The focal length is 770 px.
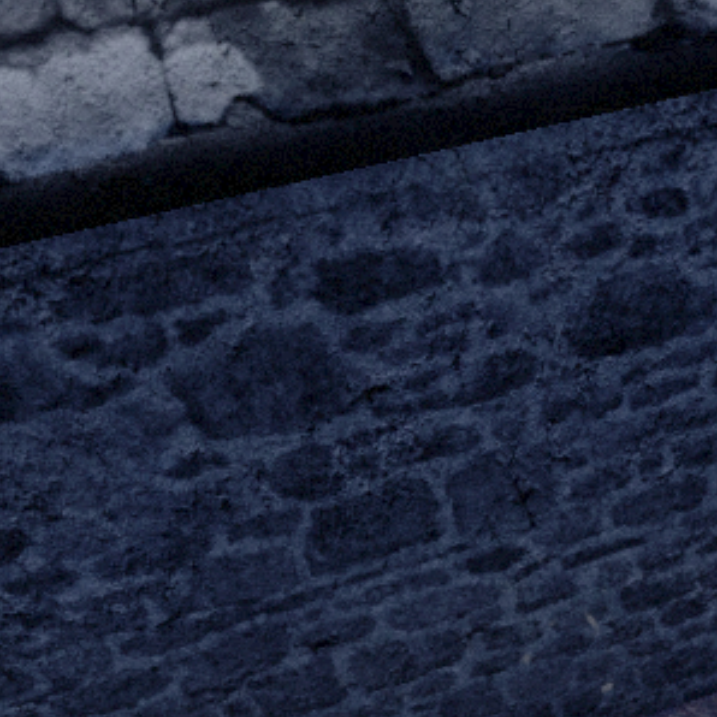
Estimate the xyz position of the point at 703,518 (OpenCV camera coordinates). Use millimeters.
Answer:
(1403, 641, 2890)

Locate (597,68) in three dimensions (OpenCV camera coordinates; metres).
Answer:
(0.62, -0.72, 2.06)

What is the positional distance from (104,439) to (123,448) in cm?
6

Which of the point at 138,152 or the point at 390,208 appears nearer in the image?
the point at 138,152

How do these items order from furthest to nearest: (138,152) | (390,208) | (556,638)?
(556,638), (390,208), (138,152)

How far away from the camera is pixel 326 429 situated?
255 cm

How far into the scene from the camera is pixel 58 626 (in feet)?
8.86

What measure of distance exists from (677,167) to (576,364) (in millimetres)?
672

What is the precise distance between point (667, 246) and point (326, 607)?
5.71ft

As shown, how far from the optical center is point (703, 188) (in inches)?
94.2

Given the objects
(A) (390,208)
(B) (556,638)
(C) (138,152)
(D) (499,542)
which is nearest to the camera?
(C) (138,152)

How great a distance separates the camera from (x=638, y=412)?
2664mm

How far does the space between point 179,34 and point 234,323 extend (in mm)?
711

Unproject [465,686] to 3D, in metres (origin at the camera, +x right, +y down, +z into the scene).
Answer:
(0.45, 1.40, 3.07)

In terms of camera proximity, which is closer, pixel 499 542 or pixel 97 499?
pixel 97 499

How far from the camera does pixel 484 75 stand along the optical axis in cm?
202

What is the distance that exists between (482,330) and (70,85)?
1227mm

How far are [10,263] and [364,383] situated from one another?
984 mm

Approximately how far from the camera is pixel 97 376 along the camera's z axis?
2.40m

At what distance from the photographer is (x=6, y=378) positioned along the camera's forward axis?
7.80 feet

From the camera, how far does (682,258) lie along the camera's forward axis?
247cm

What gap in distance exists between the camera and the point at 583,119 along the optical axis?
2326 mm

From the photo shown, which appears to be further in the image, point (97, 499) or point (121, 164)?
point (97, 499)
